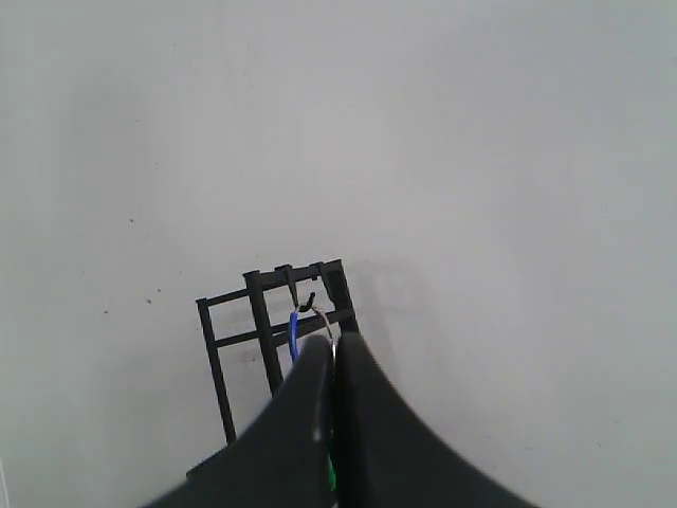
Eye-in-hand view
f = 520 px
camera to the surface at (235, 144) distance pls
1) 790 millimetres 2) 1603 millimetres 3) 1125 millimetres
Answer: 1
Report the depth value at the surface at (37, 448).
1) 939 millimetres 2) 539 millimetres
Answer: 1
Tell which is farther away: the surface at (601, 475) or the surface at (170, 161).
1) the surface at (170, 161) 2) the surface at (601, 475)
Answer: 1
How far are the surface at (601, 475) and the surface at (235, 144) from each other?
1) 1141 millimetres 2) 650 millimetres 3) 371 millimetres 4) 211 millimetres
Answer: 2
The surface at (662, 69) — depth?
1) 868 millimetres 2) 599 millimetres
Answer: 2
Which has the larger depth value, the surface at (445, 316) or the surface at (44, 110)?
1) the surface at (445, 316) 2) the surface at (44, 110)
Answer: 2
I want to know how far the surface at (170, 161) is from the surface at (662, 69).
1) 1254 millimetres 2) 4302 millimetres 3) 2323 millimetres 4) 677 millimetres
Answer: 4
